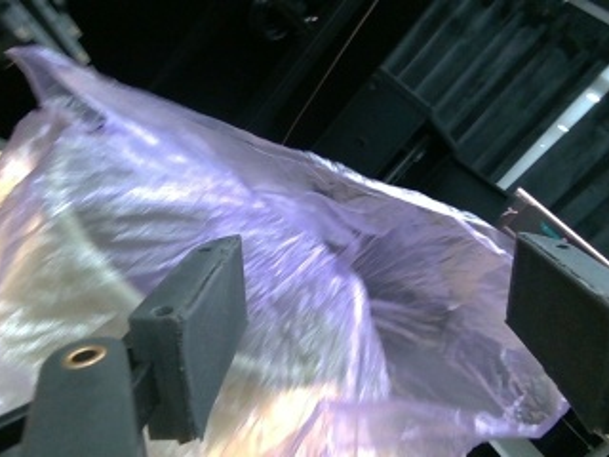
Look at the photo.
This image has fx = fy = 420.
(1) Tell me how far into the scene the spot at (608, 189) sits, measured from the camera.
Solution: About 186.5 cm.
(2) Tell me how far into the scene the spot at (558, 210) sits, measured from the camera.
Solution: About 196.0 cm.
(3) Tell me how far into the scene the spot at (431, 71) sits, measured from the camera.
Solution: About 231.2 cm.
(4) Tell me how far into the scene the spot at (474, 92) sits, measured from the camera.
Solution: About 218.1 cm.
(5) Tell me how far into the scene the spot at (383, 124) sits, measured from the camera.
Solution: About 166.4 cm.
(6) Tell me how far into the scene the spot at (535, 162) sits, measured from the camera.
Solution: About 202.7 cm.
